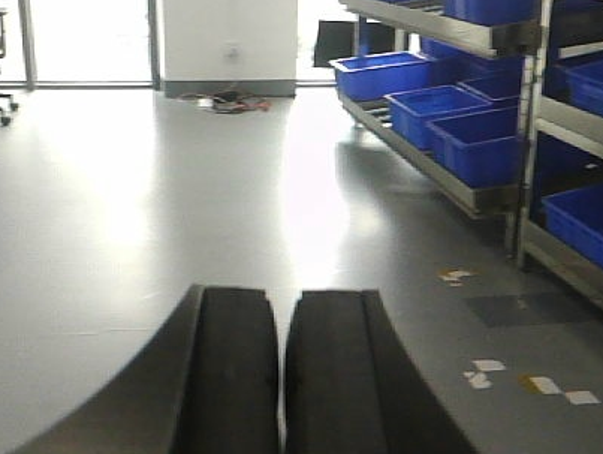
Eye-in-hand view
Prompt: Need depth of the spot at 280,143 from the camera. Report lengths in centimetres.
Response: approximately 378.8 cm

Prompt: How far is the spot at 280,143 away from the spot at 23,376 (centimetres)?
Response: approximately 221.3 cm

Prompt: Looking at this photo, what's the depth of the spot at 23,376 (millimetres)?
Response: approximately 1801 mm

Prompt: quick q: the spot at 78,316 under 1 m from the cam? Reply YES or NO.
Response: NO

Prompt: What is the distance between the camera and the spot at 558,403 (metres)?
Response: approximately 1.779 m

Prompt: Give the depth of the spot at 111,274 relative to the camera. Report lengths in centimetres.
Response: approximately 233.4 cm

